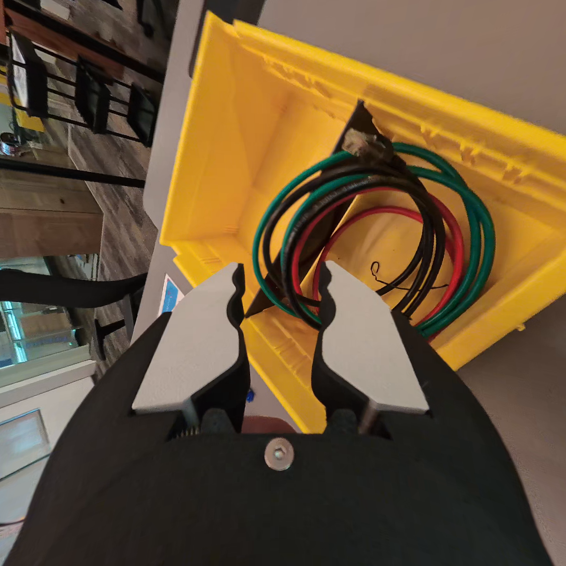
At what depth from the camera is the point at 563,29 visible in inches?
5.83

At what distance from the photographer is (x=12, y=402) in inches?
138.83

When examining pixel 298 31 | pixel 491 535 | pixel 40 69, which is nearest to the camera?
pixel 491 535

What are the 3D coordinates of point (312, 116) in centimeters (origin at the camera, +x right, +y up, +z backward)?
(3.0, 17.0, -25.0)

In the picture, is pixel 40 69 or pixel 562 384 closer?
pixel 562 384

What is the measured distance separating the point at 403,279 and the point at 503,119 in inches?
4.98

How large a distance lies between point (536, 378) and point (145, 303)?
0.806m

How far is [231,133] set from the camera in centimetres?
25.6

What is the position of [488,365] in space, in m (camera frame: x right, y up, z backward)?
(0.162, -0.066, -0.193)

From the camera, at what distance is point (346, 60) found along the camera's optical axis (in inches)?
5.16

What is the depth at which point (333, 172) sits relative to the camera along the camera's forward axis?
154 millimetres

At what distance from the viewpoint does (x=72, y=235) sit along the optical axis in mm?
2651

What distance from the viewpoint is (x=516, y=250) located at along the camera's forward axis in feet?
0.565

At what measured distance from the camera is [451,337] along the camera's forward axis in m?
0.168

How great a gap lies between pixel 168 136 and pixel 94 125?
59.80 inches

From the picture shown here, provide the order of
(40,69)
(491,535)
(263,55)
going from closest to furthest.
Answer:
(491,535)
(263,55)
(40,69)

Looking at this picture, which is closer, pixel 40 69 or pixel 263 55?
pixel 263 55

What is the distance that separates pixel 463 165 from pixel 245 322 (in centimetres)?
20.9

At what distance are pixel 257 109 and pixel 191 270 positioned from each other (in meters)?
0.183

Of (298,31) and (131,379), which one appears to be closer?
(131,379)

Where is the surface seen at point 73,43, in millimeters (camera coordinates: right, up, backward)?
(-1458, 1662, -1695)

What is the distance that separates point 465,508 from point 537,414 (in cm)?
21.4

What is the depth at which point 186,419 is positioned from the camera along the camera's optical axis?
6.2 centimetres
